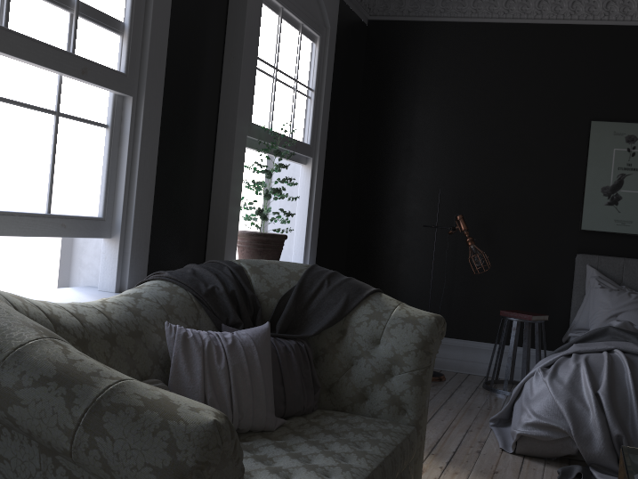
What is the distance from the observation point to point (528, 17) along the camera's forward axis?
7.66 m

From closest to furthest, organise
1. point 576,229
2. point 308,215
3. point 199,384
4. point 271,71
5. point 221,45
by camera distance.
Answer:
1. point 199,384
2. point 221,45
3. point 271,71
4. point 308,215
5. point 576,229

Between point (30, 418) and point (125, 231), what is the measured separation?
253cm

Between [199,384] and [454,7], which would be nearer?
[199,384]

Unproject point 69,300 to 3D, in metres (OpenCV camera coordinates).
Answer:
(-1.10, 0.27, 3.58)

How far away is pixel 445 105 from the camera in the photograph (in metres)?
7.94

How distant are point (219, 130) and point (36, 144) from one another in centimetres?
179

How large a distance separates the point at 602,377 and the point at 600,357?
0.77 feet

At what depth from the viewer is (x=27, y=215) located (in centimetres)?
346

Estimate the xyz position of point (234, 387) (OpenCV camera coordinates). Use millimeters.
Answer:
(-343, 604, 3249)

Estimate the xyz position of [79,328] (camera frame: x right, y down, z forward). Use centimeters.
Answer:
(-85, 32, 288)

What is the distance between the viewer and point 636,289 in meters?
7.17

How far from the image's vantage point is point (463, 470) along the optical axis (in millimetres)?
4556

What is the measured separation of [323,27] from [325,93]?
54cm

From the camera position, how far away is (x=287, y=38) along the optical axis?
5.95 metres

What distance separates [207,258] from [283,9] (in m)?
1.98

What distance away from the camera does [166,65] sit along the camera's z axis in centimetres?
451

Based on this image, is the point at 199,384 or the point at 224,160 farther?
the point at 224,160

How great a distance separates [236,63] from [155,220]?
1240 mm

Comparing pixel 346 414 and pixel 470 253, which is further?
pixel 470 253

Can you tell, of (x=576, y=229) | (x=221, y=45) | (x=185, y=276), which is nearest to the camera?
(x=185, y=276)

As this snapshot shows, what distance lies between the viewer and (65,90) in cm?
365

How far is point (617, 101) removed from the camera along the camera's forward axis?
7.41 meters
